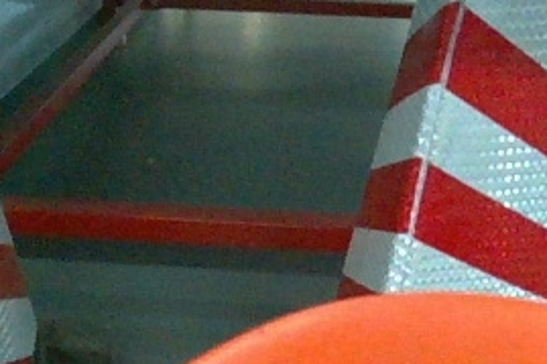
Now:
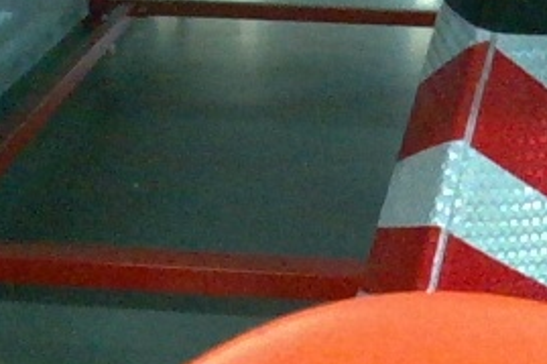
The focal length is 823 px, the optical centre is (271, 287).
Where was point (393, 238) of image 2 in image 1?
[382, 175]
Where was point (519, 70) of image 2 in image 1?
[484, 24]
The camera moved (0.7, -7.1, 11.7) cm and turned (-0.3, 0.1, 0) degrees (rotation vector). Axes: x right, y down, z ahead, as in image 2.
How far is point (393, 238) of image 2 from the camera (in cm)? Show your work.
Same point in image 1: (382, 175)
Lens distortion: small
Without the rotation = (382, 175) rotated by (0.3, -0.1, 0) degrees = (381, 171)
Disparity in y = 171 - 238 = -67 px
Pixels from centre = 171 - 287 = -116 px
Depth = (focal length × move down - pixels from centre × move ahead) / disparity = (823 × (-7.1) - (-116) × 11.7) / (-67) = (-5843.3 - (-1357.2)) / (-67) = -4486.1 / (-67) = 67.0 cm
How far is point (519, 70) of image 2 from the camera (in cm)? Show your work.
Same point in image 1: (484, 24)
Lens distortion: small
Without the rotation = (484, 24) rotated by (0.3, -0.1, 0) degrees = (483, 19)
Disparity in y = 19 - 70 = -51 px
Pixels from centre = 19 - 287 = -268 px
Depth = (focal length × move down - pixels from centre × move ahead) / disparity = (823 × (-7.1) - (-268) × 11.7) / (-51) = (-5843.3 - (-3135.6)) / (-51) = -2707.7 / (-51) = 53.1 cm
